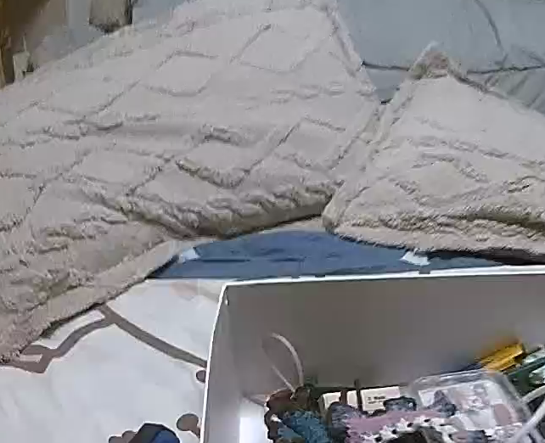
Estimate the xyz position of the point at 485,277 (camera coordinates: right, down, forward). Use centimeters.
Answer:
(15.3, 4.0, 35.3)

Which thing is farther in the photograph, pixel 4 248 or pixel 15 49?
pixel 15 49

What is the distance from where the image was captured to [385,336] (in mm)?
379

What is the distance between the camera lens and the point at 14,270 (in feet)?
1.499

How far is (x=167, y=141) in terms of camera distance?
1.988 ft

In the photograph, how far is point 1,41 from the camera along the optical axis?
0.881 m

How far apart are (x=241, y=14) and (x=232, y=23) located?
0.022 meters

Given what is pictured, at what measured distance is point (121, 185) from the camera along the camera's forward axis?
0.544 m

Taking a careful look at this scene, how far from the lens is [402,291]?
36.1 centimetres

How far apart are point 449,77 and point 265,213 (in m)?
0.410

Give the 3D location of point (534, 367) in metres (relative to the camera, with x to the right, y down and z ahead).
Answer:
(0.184, 0.103, 0.326)

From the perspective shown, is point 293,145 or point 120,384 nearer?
point 120,384

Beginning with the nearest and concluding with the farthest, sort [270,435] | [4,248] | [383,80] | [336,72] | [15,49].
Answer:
[270,435] → [4,248] → [336,72] → [383,80] → [15,49]

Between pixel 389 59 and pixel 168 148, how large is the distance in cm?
42.2

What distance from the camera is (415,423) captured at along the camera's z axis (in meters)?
0.279

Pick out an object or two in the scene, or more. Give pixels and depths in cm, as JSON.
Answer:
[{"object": "white box", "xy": [401, 310], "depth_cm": 36.8}, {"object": "grey duvet", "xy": [519, 47], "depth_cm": 80.8}]

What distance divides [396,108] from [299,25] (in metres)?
0.195

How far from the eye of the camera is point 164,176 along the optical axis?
1.915ft
